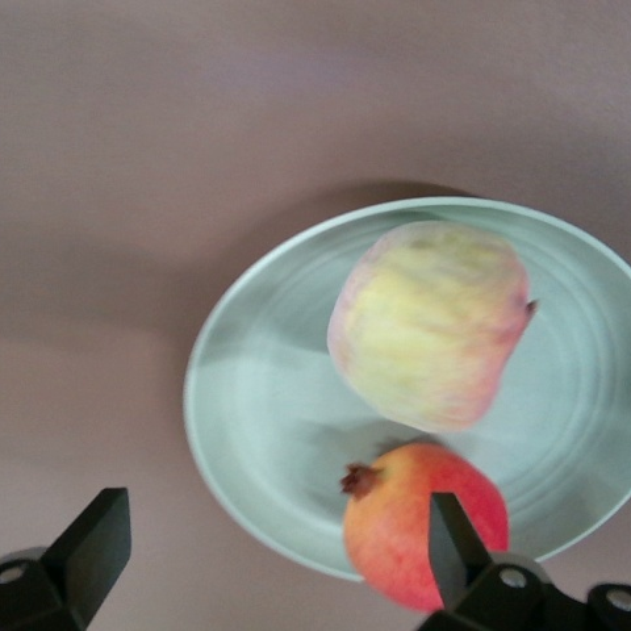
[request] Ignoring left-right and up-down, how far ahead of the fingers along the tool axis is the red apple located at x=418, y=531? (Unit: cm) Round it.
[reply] 6 cm ahead.
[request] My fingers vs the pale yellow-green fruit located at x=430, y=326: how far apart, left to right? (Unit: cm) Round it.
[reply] 5 cm right, approximately.
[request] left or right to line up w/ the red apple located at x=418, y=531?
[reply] Hmm, right.
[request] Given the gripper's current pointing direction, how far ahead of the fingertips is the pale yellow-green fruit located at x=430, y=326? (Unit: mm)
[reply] It's 14 mm.
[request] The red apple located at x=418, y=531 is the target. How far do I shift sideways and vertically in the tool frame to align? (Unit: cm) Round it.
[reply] You'd move 6 cm right and 4 cm down.
